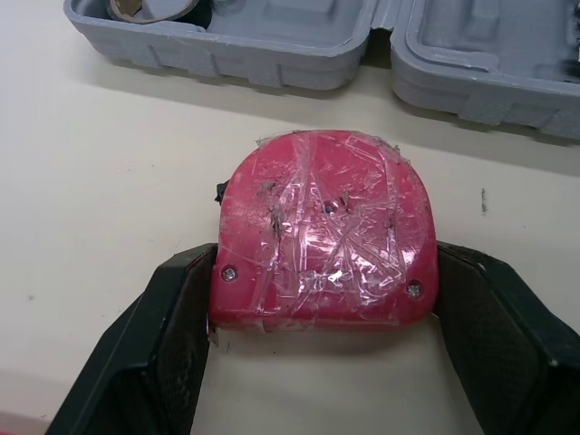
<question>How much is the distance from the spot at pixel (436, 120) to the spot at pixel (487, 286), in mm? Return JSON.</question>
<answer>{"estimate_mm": 74}</answer>
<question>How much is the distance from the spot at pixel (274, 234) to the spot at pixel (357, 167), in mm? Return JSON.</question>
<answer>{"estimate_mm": 29}</answer>
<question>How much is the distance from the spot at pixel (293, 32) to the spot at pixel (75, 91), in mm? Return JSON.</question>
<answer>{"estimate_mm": 91}</answer>
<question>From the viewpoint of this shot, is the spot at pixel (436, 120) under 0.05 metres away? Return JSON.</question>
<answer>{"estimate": false}</answer>
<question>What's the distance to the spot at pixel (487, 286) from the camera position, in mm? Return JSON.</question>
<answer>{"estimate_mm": 72}</answer>
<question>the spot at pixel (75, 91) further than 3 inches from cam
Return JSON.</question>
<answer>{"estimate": true}</answer>
